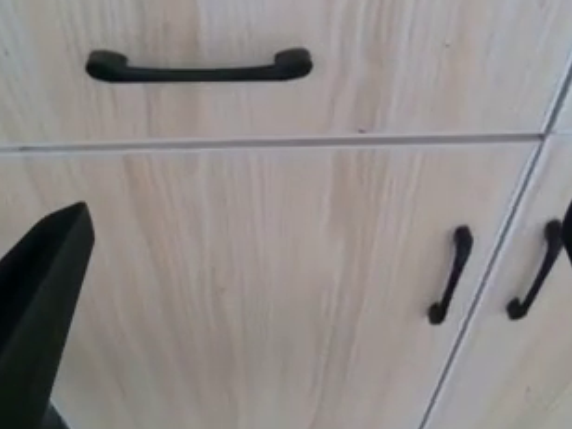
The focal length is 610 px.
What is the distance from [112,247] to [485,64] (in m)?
0.323

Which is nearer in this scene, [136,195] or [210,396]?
[136,195]

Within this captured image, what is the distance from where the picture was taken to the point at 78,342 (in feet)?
2.155

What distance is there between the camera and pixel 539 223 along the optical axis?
0.527 m

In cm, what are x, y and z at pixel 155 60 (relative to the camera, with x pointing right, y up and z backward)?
(-7.6, 9.0, -36.5)

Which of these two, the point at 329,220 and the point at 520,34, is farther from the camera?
the point at 329,220

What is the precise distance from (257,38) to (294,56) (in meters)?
0.024

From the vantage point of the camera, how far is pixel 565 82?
0.403m

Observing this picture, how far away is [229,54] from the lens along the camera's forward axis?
0.365m

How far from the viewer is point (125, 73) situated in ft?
1.174

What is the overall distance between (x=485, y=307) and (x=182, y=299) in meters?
0.310

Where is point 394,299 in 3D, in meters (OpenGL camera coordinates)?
(0.109, -0.086, -0.611)

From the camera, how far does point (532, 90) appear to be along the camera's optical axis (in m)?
0.406

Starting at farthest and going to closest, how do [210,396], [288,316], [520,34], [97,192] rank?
[210,396]
[288,316]
[97,192]
[520,34]

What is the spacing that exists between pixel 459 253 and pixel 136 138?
0.289 metres

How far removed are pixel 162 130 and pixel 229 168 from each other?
0.057 metres

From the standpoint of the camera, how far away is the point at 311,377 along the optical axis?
75.7cm

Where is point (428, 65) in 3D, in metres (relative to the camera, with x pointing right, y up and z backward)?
(0.088, 0.091, -0.383)

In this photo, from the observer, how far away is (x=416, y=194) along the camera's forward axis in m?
0.481

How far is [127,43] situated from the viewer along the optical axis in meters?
0.354

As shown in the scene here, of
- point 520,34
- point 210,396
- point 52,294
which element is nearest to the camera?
point 52,294

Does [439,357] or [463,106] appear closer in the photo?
[463,106]

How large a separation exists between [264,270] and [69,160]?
202 mm
